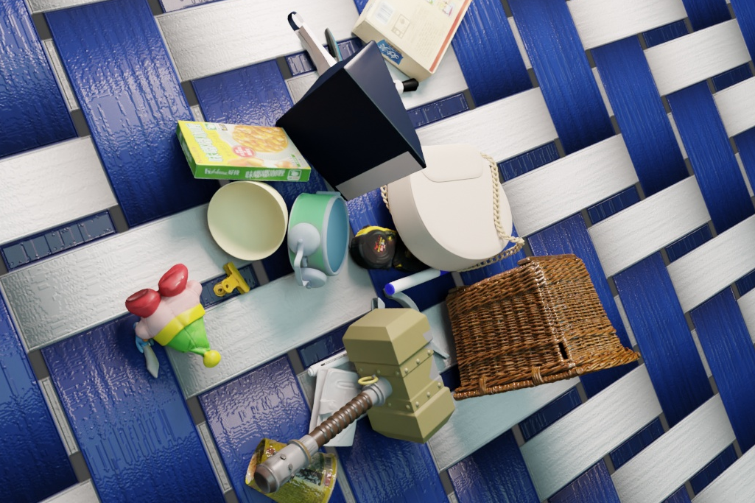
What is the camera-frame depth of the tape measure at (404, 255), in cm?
111.5
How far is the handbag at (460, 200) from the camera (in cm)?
110.3
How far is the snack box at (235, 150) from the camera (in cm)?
98.0
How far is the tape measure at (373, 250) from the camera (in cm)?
108.8
